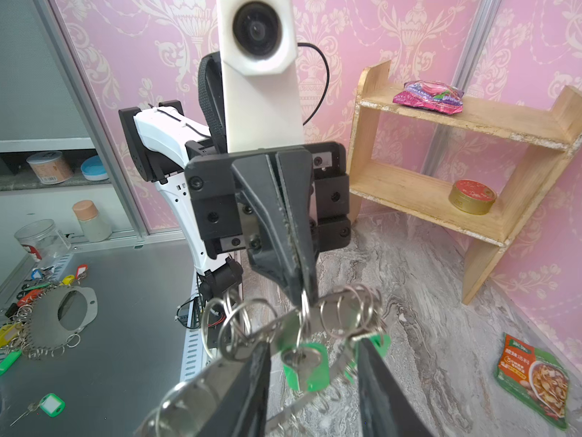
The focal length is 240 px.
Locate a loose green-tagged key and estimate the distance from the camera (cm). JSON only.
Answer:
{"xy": [51, 404], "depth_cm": 49.5}

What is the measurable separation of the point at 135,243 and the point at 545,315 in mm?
1161

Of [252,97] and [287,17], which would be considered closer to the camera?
[287,17]

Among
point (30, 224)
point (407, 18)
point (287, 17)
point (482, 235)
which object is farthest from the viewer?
point (30, 224)

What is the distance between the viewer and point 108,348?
57.1 cm

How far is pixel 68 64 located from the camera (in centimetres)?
55.4

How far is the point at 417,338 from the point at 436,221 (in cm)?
26.7

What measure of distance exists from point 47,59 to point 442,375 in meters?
1.097

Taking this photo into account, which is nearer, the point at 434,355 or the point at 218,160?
the point at 218,160

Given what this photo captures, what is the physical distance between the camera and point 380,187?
25.78 inches

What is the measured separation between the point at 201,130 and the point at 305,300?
0.337m

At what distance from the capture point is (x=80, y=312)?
631 millimetres

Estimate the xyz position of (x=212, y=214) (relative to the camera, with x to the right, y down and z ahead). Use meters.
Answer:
(-0.049, -0.003, 0.159)

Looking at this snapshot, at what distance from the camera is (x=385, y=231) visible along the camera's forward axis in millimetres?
848

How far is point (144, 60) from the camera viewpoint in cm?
58.5

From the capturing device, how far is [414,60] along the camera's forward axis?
677 millimetres

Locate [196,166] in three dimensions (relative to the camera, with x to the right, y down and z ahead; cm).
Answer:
(-5.1, -2.7, 13.9)

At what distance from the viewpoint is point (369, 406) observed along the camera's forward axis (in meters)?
0.076
